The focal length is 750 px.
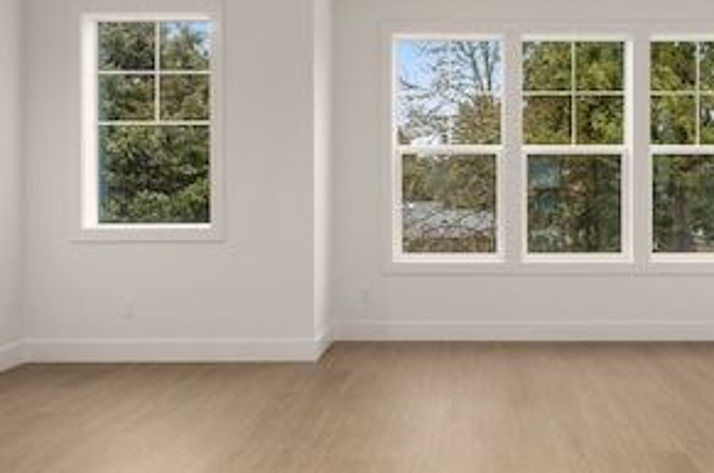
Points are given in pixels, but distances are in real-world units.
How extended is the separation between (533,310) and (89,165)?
3.46 m

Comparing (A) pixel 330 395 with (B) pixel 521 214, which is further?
(B) pixel 521 214

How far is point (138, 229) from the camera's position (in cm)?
565

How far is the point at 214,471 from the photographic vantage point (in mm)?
3411

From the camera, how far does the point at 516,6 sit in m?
5.74

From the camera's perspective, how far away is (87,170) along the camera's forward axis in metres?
5.77

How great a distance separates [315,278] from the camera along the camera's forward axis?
5.49 meters

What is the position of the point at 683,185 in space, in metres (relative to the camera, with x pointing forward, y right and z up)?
(5.71, 2.65, 0.41)

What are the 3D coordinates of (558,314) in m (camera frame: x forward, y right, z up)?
(5.81, 1.61, -0.62)

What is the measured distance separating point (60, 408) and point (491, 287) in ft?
9.93

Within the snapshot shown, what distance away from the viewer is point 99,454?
3.75m

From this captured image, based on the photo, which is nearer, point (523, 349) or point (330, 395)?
point (330, 395)

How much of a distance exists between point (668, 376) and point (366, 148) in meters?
2.84

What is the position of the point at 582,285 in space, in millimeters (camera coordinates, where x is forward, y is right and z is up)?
(5765, 1801, -388)

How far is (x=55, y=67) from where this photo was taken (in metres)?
5.74

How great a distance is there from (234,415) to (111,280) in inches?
75.8

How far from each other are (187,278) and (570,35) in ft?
11.2

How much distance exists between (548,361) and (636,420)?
1405 millimetres

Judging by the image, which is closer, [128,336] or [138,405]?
[138,405]

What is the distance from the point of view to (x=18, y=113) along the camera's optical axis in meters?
5.71

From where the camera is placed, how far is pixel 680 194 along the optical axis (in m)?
5.72
